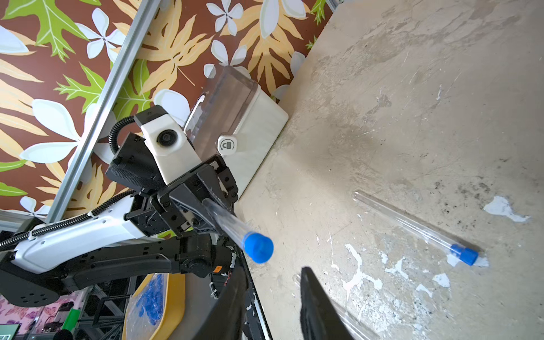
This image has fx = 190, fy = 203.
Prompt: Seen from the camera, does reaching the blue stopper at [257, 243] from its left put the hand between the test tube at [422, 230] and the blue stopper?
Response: no

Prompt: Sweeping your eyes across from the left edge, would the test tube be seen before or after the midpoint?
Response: after

